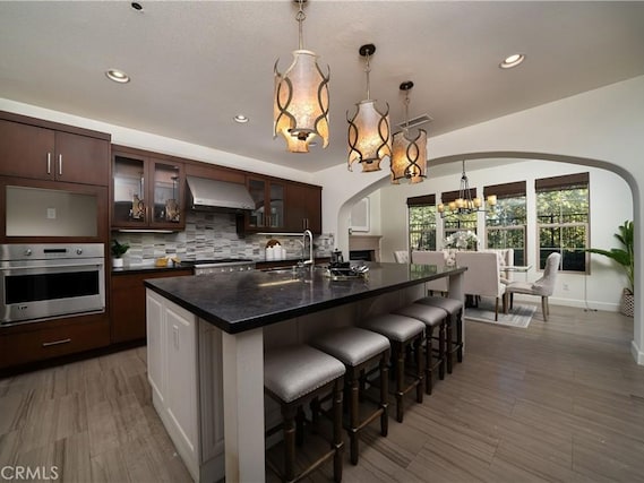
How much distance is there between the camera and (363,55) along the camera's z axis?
1.96 metres

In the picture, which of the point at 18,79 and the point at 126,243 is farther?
the point at 126,243

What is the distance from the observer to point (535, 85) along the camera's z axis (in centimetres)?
248

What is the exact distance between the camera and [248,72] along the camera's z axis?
2114mm

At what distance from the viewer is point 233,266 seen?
3.47 m

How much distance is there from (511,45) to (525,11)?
30 cm

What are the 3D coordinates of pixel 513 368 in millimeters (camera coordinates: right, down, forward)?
(1722, 1152, 2458)

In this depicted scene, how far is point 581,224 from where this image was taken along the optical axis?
4.84 metres

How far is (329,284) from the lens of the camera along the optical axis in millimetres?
1613

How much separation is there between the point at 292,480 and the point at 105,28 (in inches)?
108

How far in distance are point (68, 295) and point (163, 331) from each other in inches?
65.0

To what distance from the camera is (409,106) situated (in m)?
2.80

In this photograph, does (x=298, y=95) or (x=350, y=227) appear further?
(x=350, y=227)

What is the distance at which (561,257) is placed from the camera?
4.98 m

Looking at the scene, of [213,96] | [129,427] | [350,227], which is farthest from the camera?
[350,227]

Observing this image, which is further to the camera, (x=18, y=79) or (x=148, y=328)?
(x=18, y=79)

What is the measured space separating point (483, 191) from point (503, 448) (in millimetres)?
5475

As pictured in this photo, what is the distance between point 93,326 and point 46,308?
0.40 m

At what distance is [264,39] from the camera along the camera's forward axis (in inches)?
69.3

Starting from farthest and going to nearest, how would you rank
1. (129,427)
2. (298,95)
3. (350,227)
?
(350,227), (129,427), (298,95)

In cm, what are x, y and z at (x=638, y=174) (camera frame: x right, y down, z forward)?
(282, -60, 249)

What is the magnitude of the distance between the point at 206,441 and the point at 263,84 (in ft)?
8.50

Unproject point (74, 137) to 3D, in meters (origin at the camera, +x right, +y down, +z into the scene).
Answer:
(-2.37, -0.99, 2.32)
